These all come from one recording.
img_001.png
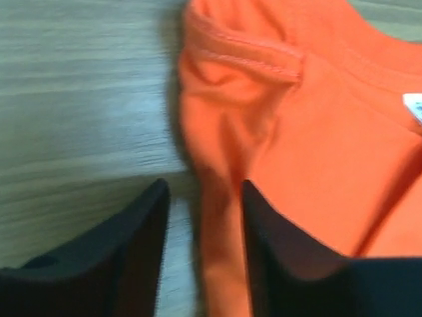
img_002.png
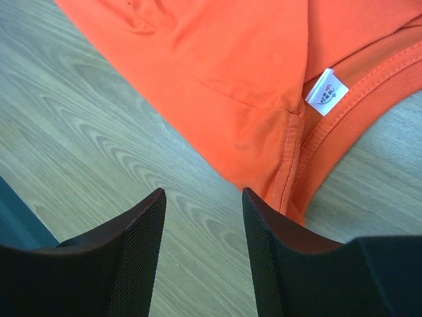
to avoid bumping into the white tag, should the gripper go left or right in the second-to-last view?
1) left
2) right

1

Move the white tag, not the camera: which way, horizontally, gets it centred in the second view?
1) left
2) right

1

